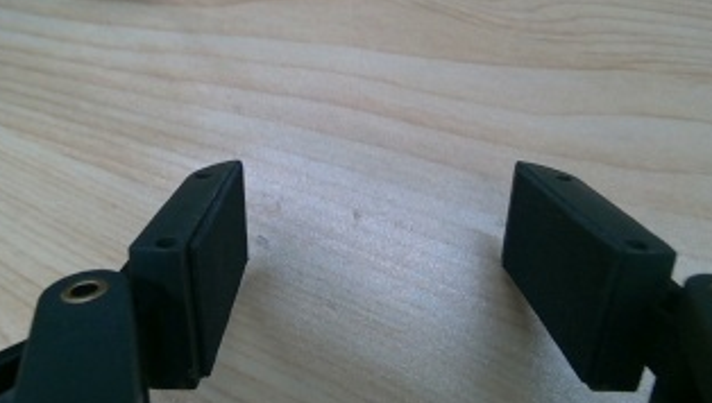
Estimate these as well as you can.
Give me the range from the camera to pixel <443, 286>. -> 11 cm
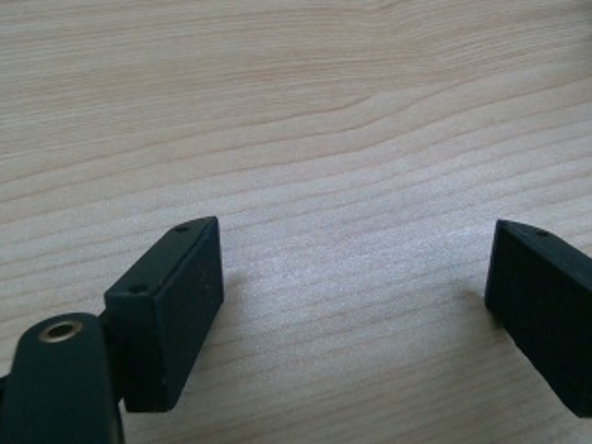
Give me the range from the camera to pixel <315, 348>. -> 10 cm
